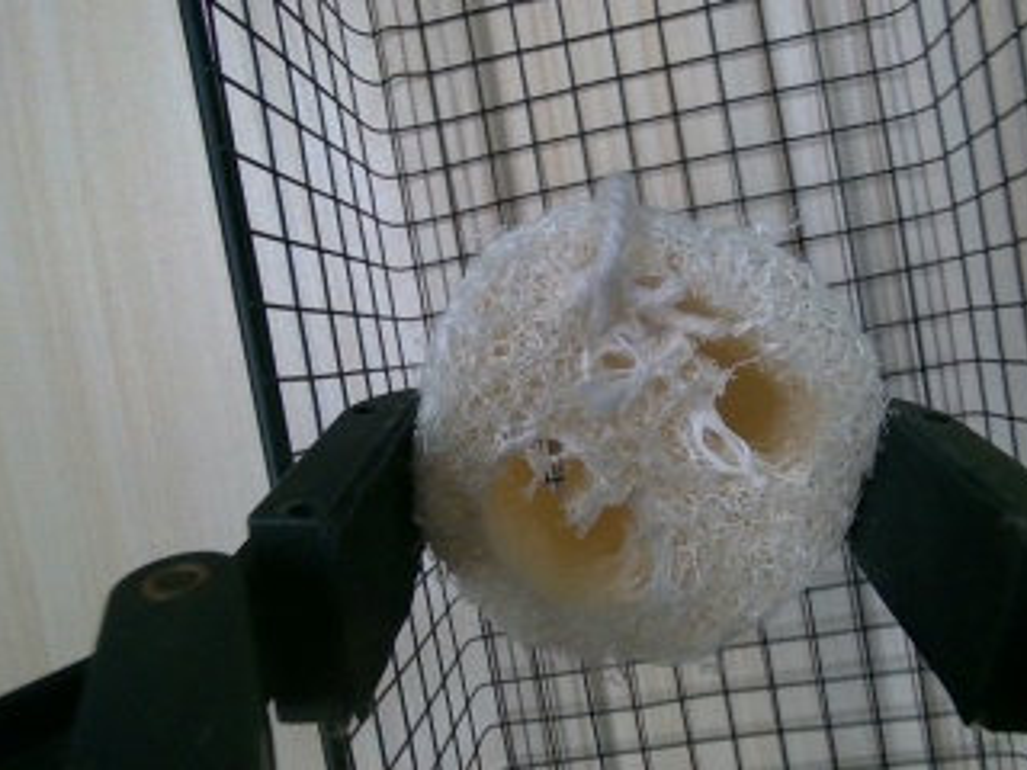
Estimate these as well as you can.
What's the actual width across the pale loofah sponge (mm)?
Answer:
approx. 50 mm
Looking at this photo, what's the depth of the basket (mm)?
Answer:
approx. 179 mm
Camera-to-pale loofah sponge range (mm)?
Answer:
approx. 71 mm
